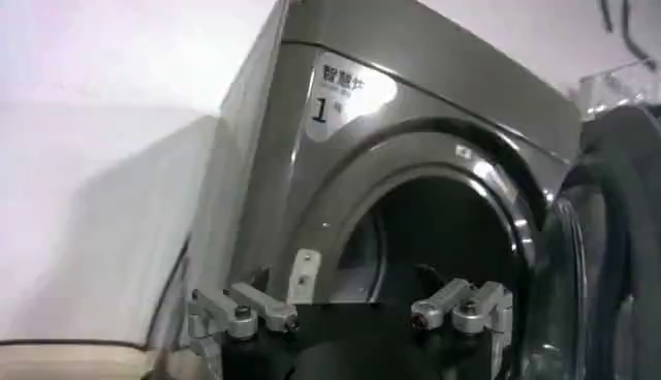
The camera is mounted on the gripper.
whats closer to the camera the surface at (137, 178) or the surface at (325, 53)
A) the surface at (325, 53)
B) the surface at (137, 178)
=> A)
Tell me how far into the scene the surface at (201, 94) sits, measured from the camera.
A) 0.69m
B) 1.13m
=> B)
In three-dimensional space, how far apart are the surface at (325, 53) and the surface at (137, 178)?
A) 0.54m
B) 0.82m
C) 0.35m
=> B)
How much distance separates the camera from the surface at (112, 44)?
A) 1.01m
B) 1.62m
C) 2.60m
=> A)
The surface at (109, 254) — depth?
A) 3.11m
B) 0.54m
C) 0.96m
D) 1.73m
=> C)
